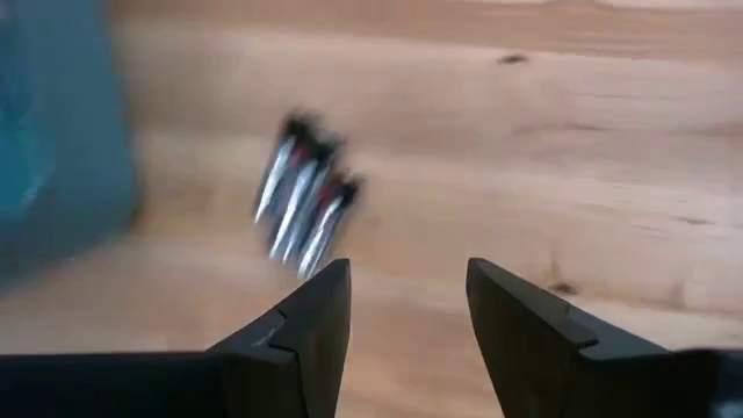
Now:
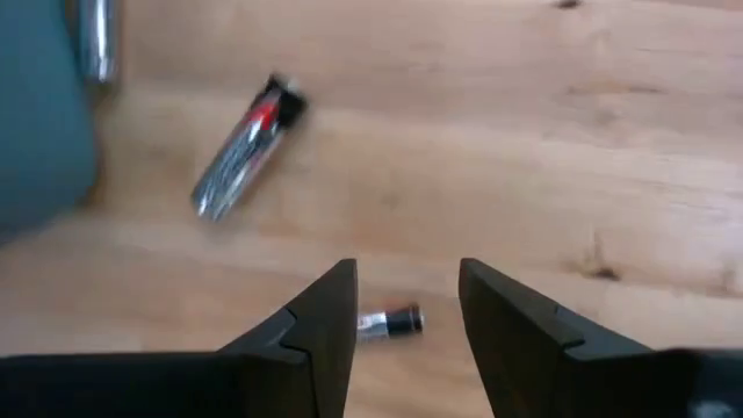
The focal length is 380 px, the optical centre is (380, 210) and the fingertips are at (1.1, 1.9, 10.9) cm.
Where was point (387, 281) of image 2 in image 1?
[379, 294]
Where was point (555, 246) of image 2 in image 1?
[520, 263]
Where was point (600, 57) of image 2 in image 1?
[543, 102]
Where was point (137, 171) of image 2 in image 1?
[172, 199]
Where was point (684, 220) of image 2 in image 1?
[632, 240]
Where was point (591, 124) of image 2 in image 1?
[541, 158]
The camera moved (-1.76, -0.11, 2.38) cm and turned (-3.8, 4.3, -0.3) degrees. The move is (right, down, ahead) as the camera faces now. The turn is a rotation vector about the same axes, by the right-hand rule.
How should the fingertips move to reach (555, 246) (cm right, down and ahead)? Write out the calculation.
Same point in image 1: (520, 263)
Lens distortion: small
Corrected for the turn = (520, 263) rotated by (3.8, -4.3, 0.3) degrees = (487, 237)
Disparity in x = 487 − 555 = -68 px
Pixels from centre = 487 − 380 = 107 px
Depth = (focal length × move right − pixels from centre × move ahead) ÷ disparity = (380 × (-1.76) − 107 × 2.38) ÷ (-68) = (-668.8 − 254.66) ÷ (-68) = -923.46 ÷ (-68) = 13.6 cm
Right of the camera = (x − centre x) × depth ÷ focal length = (555 − 380) × 13.6 ÷ 380 = 6.3 cm
Down from the camera = (y − centre y) × depth ÷ focal length = (246 − 210) × 13.6 ÷ 380 = 1.3 cm
From the fingertips = (right, down, depth) − fingertips = (6.3, 1.3, 13.6) − (1.1, 1.9, 10.9) = (5.2, -0.6, 2.7) cm
Between the fingers? no
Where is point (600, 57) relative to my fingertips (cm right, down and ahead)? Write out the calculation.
Same point in image 1: (543, 102)
Lens distortion: small
Corrected for the turn = (543, 102) rotated by (3.8, -4.3, 0.3) degrees = (514, 79)
Disparity in x = 514 − 600 = -86 px
Pixels from centre = 514 − 380 = 134 px
Depth = (focal length × move right − pixels from centre × move ahead) ÷ disparity = (380 × (-1.76) − 134 × 2.38) ÷ (-86) = (-668.8 − 318.92) ÷ (-86) = -987.72 ÷ (-86) = 11.5 cm
Right of the camera = (x − centre x) × depth ÷ focal length = (600 − 380) × 11.5 ÷ 380 = 6.7 cm
Down from the camera = (y − centre y) × depth ÷ focal length = (57 − 210) × 11.5 ÷ 380 = -4.6 cm
From the fingertips = (right, down, depth) − fingertips = (6.7, -4.6, 11.5) − (1.1, 1.9, 10.9) = (5.6, -6.5, 0.6) cm
Between the fingers? no
